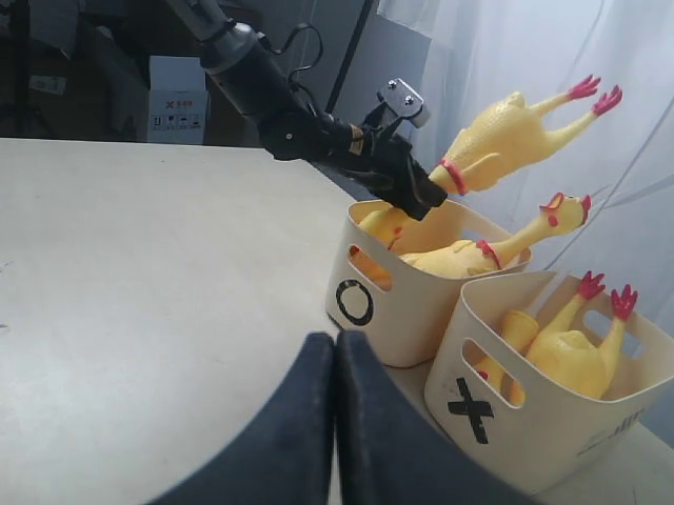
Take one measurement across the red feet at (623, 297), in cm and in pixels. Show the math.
Real span: about 4.3 cm
Edge pixels: (615, 316), (629, 285)
Span in the image = sqrt((629 - 615)^2 + (316 - 285)^2) = 34 px
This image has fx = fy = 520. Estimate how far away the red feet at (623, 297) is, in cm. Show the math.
Distance from the camera = focal length * real span / span in the image = 520 * 4.3 / 34 = 65.8 cm
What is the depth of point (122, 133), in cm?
188.1
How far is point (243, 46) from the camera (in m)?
0.46
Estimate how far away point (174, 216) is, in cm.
79.0
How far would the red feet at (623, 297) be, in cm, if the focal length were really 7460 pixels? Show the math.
Distance from the camera = focal length * real span / span in the image = 7460 * 4.3 / 34 = 943.5 cm
